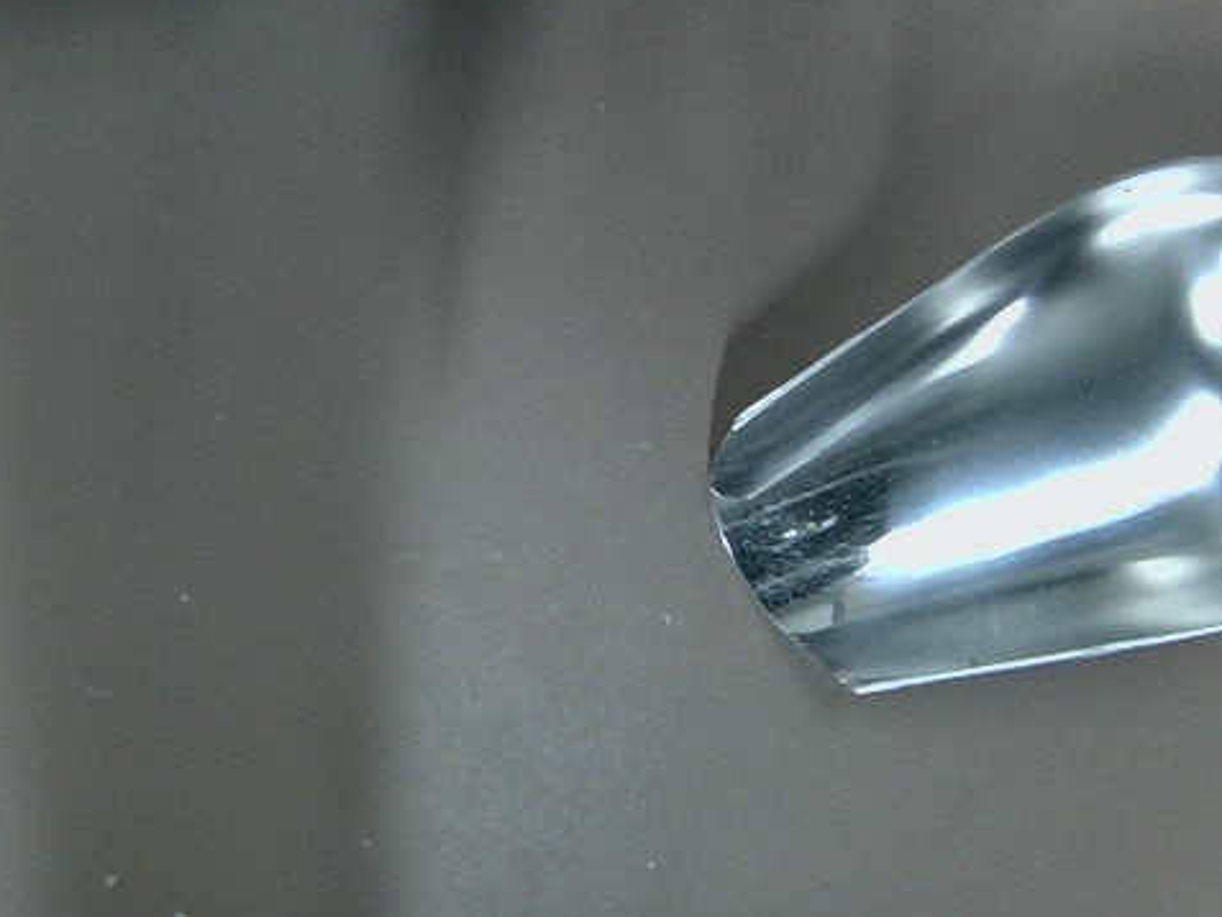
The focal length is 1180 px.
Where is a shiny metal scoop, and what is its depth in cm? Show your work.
Location: (1107, 444)
Edges: (1022, 230), (1107, 652)
Size in pixels = √((1107 - 1022)² + (652 - 230)²) = 430 px
Actual size ≈ 9.4 cm
Distance = focal length · actual size / size in pixels = 1180 · 9.4 / 430 = 25.8 cm
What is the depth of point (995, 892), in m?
0.293
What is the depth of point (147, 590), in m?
0.279
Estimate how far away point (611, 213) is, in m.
0.264
